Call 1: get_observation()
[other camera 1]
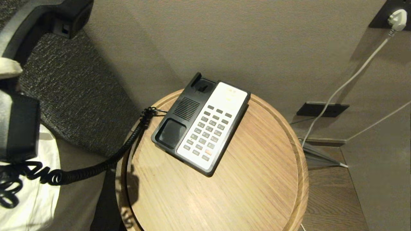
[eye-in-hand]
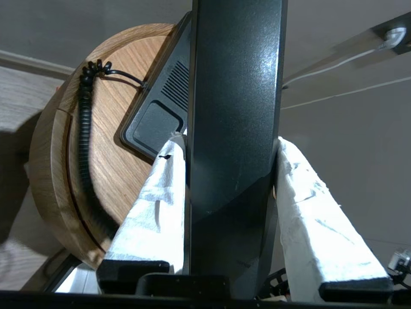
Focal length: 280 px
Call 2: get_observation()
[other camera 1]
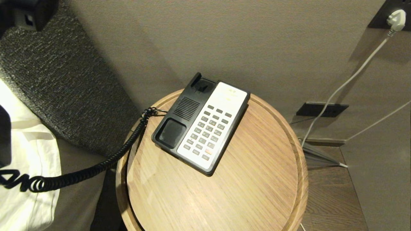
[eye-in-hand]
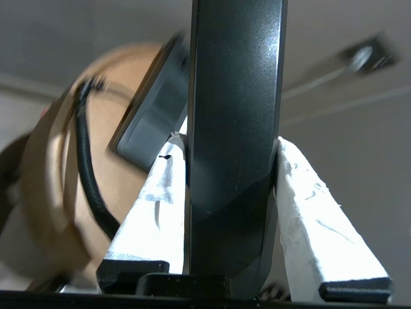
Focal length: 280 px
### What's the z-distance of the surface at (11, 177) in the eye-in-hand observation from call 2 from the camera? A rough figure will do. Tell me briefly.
777 mm, roughly.

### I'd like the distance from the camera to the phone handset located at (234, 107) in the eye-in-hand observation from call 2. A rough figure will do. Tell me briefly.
I'd estimate 91 mm.

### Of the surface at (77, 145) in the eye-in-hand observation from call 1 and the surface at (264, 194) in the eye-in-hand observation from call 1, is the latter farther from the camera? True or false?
False

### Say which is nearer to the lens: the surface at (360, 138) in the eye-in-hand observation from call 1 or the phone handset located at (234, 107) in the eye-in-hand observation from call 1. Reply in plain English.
Going with the phone handset located at (234, 107) in the eye-in-hand observation from call 1.

